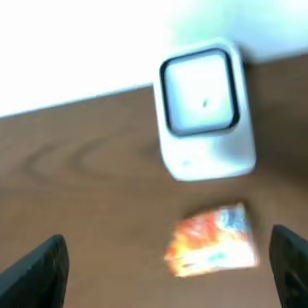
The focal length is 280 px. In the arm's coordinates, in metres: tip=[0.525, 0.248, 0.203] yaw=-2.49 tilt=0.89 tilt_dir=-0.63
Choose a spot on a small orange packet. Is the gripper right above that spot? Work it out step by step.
Small orange packet: pixel (213, 241)
Spot straight below the gripper: (234, 267)
Offset right in the picture ≈ -0.018 m
Offset up in the picture ≈ 0.025 m
Picture right, in the arm's axes = (cos(yaw), sin(yaw)) = (cos(-2.49), sin(-2.49)) = (-0.795, -0.606)
Picture up, in the arm's axes = (-sin(yaw), cos(yaw)) = (0.606, -0.795)
Move = offset right × picture right + offset up × picture up = -0.018 × (-0.795, -0.606) + 0.025 × (0.606, -0.795) = (0.029, -0.009) m
Goal = tip + move = (0.525, 0.248) + (0.029, -0.009) = (0.554, 0.239) m
Distance to move = √(0.029² + (-0.009)²) = 0.030 m
Lined up (within 0.02 m)? 0.030 ≥ 0.02, so no
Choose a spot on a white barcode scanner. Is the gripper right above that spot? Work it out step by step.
White barcode scanner: pixel (206, 109)
Spot straight below the gripper: (234, 267)
Offset right in the picture ≈ -0.005 m
Offset up in the picture ≈ 0.142 m
Picture right, in the arm's axes = (cos(yaw), sin(yaw)) = (cos(-2.49), sin(-2.49)) = (-0.795, -0.606)
Picture up, in the arm's axes = (-sin(yaw), cos(yaw)) = (0.606, -0.795)
Move = offset right × picture right + offset up × picture up = -0.005 × (-0.795, -0.606) + 0.142 × (0.606, -0.795) = (0.090, -0.110) m
Goal = tip + move = (0.525, 0.248) + (0.090, -0.110) = (0.615, 0.138) m
Distance to move = √(0.090² + (-0.110)²) = 0.142 m
Lined up (within 0.02 m)? 0.142 ≥ 0.02, so no
